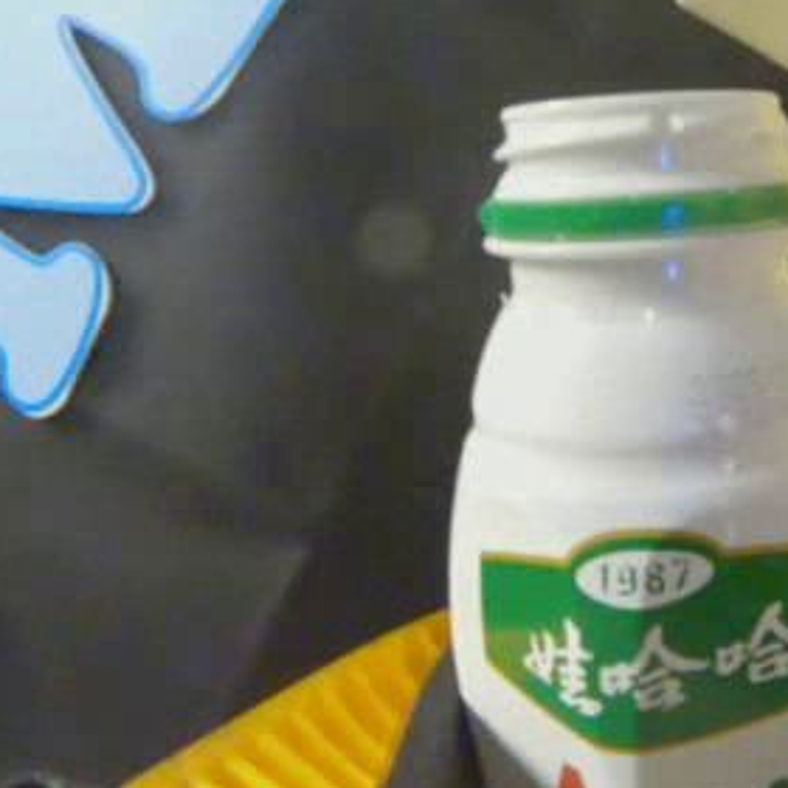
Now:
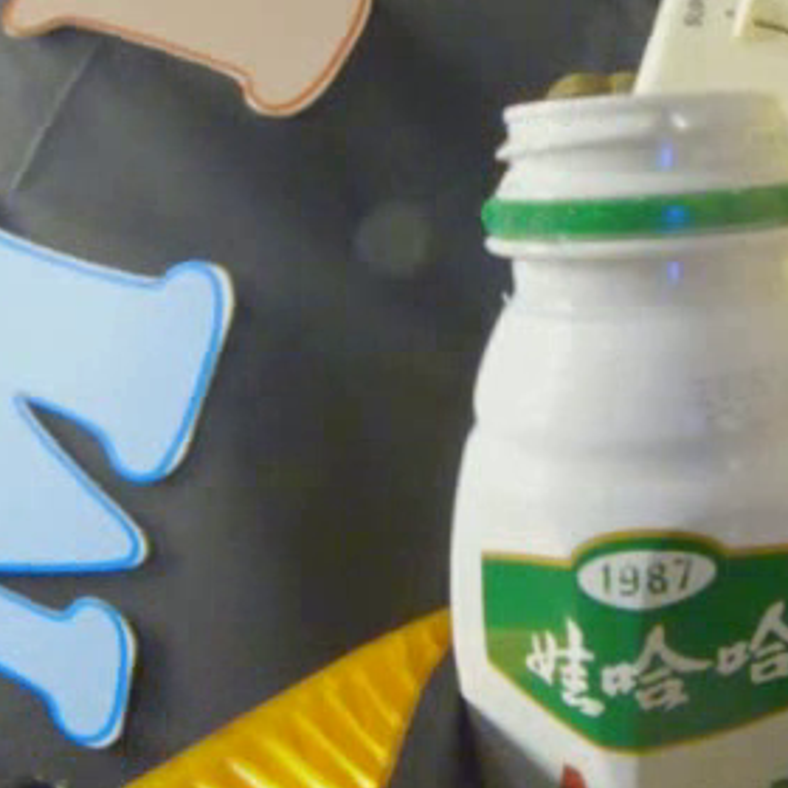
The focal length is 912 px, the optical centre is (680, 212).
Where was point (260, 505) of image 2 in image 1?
[285, 156]
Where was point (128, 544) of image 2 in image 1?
[134, 186]
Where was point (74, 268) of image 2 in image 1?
out of view
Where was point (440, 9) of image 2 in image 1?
out of view
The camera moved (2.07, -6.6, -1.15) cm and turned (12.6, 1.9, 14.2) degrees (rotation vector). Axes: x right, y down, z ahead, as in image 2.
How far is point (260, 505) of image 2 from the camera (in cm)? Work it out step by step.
Same point in image 1: (285, 156)
Lens distortion: too large to triangulate
Depth by eye ≈ 50.0 cm
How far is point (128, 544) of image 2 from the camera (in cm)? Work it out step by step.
Same point in image 1: (134, 186)
Lens distortion: too large to triangulate
Depth by eye ≈ 45.9 cm
